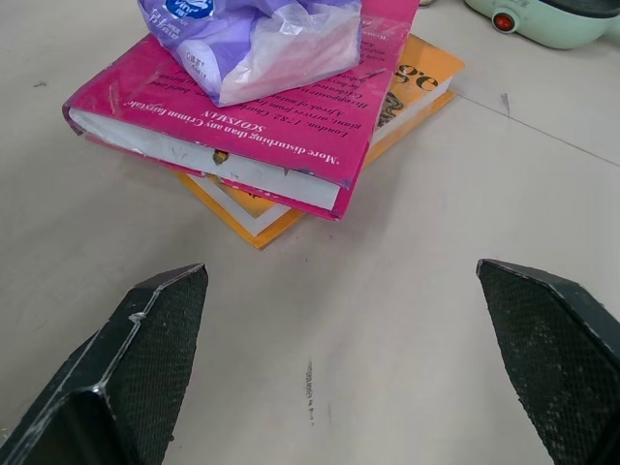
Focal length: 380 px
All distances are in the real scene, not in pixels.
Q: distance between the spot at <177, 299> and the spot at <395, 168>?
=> Approx. 21.9 cm.
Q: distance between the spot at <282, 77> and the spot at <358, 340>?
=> Approx. 14.7 cm.
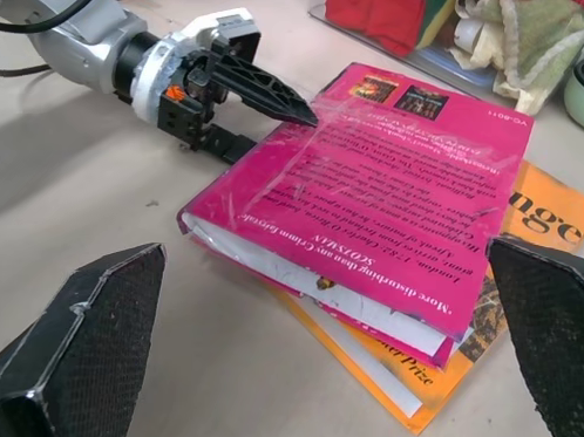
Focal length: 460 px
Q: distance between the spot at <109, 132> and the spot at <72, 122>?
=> Approx. 3.3 cm.
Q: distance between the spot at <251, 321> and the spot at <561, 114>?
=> Approx. 41.2 cm.
